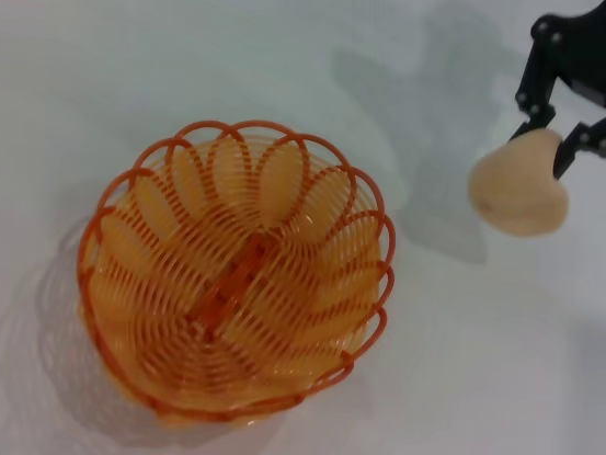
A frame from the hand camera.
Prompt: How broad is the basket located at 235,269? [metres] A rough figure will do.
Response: About 0.15 m.

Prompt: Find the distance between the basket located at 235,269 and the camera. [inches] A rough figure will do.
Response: About 13 in.

